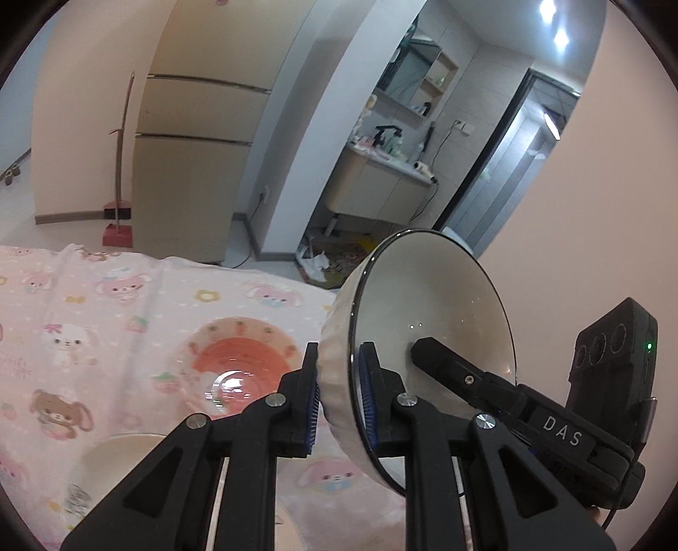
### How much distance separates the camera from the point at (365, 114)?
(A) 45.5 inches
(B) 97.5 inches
(A) 45.5 inches

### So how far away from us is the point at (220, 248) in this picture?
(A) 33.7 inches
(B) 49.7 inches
(B) 49.7 inches

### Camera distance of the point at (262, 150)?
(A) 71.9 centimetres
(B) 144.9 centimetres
(B) 144.9 centimetres

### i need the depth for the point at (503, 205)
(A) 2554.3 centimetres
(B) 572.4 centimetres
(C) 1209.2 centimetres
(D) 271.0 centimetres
(D) 271.0 centimetres

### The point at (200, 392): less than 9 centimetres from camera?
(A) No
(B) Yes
(A) No

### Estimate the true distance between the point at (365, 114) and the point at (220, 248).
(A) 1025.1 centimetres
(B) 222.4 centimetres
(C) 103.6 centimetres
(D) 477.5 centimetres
(C) 103.6 centimetres

